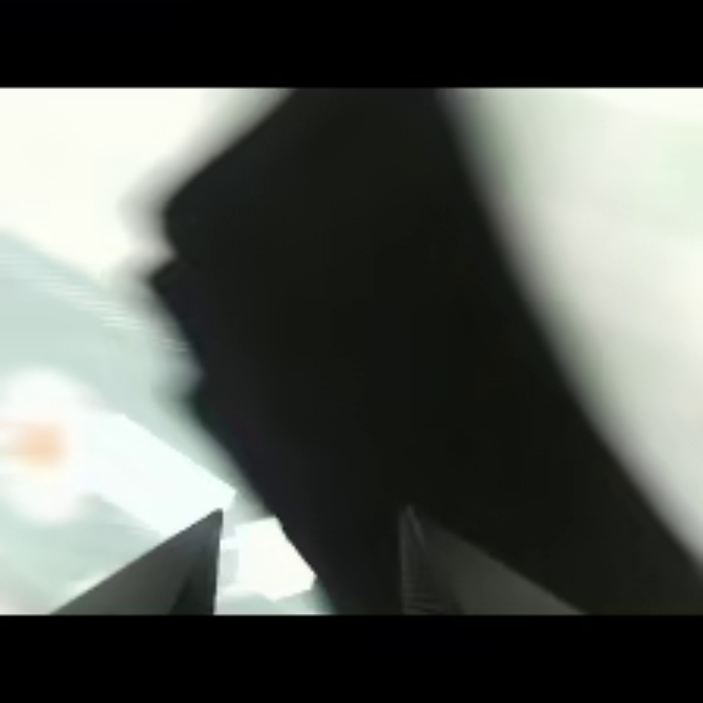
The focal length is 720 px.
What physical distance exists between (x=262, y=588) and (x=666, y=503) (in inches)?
9.95

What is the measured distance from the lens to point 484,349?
339mm

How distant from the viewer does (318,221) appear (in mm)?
356

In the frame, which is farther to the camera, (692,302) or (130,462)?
(130,462)

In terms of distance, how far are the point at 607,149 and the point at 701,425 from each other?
0.396 feet

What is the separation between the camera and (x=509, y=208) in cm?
32.1

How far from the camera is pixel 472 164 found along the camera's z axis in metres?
0.323

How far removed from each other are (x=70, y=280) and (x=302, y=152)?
0.217 meters

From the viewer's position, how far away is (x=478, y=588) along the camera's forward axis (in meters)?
0.141

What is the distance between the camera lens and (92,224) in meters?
0.471

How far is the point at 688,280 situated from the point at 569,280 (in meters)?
0.046

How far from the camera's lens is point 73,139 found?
0.465 meters

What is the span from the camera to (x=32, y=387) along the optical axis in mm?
539

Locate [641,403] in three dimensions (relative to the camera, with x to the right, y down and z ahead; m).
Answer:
(0.146, 0.006, 0.312)

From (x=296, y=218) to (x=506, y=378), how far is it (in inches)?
5.11

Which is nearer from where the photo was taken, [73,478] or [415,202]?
[415,202]

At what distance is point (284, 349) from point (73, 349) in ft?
0.654

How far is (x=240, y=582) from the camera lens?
476 millimetres

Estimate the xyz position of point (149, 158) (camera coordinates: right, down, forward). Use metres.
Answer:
(-0.094, -0.140, 0.432)

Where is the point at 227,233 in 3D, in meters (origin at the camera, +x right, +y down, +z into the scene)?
(-0.041, -0.083, 0.382)

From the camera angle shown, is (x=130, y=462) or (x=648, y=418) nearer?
(x=648, y=418)
